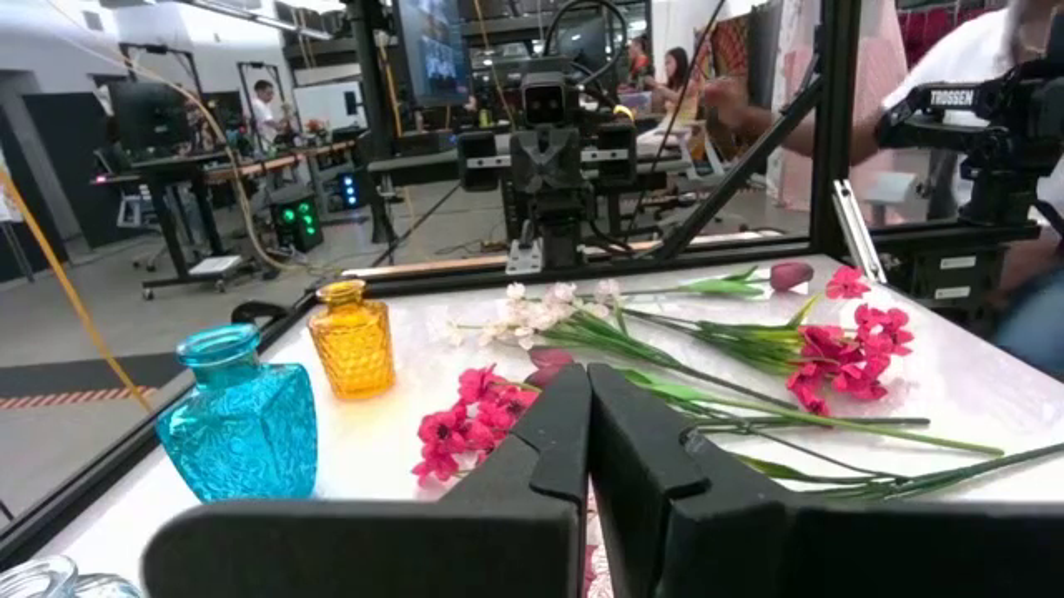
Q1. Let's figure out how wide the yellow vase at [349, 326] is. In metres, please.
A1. 0.068

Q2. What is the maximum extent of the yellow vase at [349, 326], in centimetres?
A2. 11.3

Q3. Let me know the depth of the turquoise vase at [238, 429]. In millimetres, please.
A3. 316

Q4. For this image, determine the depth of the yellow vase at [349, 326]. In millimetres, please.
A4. 495

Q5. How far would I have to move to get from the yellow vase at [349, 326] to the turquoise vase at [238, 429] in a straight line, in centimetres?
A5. 18.6

